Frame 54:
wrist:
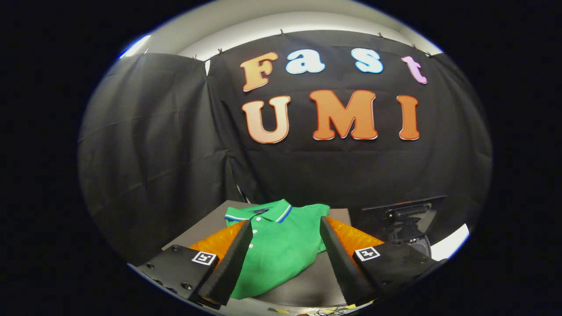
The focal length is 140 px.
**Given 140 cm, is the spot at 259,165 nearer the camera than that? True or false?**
True.

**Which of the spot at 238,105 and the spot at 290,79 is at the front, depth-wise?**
spot at 290,79

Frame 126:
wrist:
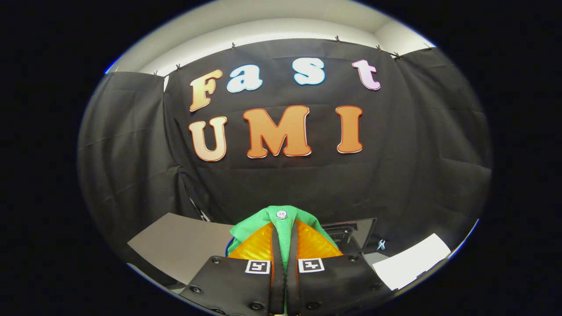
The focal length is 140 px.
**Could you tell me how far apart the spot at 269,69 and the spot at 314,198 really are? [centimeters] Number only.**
99.2

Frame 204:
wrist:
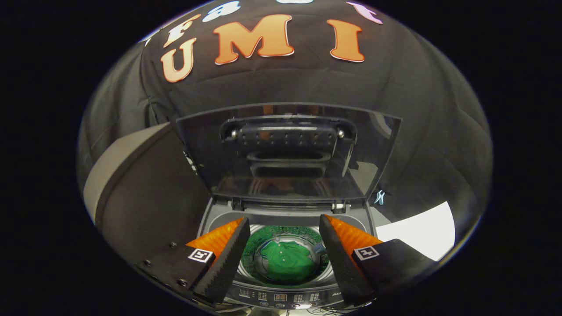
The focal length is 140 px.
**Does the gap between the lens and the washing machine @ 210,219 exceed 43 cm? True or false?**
False.

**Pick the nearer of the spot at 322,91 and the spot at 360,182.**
spot at 360,182

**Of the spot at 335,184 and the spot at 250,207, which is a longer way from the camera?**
spot at 250,207

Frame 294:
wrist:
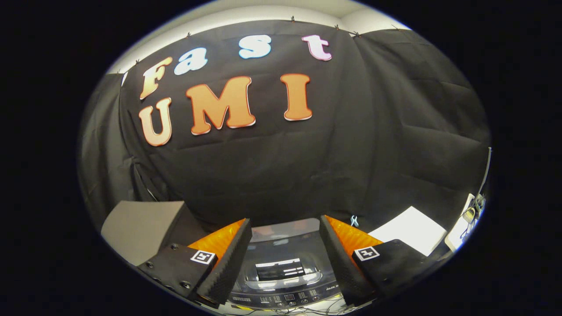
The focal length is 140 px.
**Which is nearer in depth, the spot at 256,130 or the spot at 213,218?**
spot at 256,130

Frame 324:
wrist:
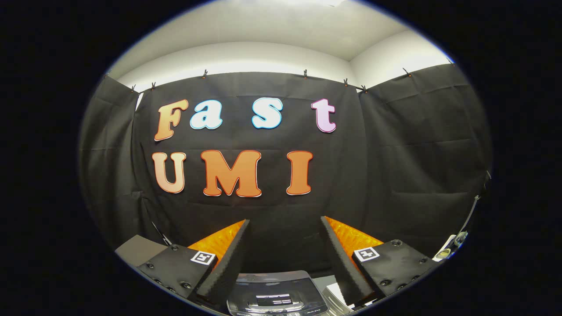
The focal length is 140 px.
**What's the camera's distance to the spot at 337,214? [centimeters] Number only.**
90.8

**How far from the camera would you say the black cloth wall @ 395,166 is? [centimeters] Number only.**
73.7

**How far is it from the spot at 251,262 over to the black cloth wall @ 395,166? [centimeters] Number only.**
129.7

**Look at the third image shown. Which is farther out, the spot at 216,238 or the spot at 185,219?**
spot at 185,219

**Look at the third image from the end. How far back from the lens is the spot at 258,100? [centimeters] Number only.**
62.0

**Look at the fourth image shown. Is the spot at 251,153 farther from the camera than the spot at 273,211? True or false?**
False.

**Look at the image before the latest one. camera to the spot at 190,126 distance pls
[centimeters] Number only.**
66.2

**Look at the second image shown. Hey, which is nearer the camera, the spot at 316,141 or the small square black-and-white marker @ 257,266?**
small square black-and-white marker @ 257,266

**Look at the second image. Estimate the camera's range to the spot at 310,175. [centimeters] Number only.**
83.2

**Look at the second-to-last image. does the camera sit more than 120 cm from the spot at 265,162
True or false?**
False.

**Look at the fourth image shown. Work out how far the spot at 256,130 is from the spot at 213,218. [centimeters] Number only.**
89.0

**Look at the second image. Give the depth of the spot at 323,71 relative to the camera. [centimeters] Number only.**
68.6

